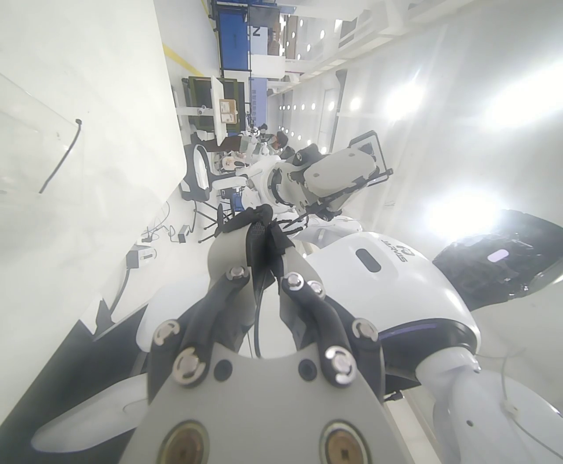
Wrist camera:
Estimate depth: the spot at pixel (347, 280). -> I'd estimate 389 mm.
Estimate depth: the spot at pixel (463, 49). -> I'd estimate 2869 mm.
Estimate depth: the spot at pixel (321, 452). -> I'd estimate 45 mm.
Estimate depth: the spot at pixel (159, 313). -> I'd estimate 389 mm.
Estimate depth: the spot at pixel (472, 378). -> I'd estimate 274 mm.
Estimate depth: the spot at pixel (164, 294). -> I'd estimate 433 mm.
